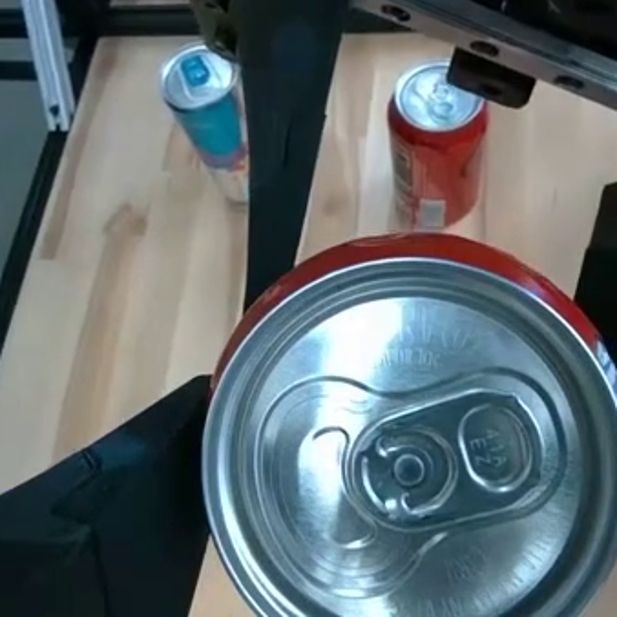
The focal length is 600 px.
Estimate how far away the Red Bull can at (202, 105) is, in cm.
40.9
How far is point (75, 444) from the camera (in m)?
0.435
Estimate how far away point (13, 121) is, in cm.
55.3
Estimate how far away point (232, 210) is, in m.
0.493
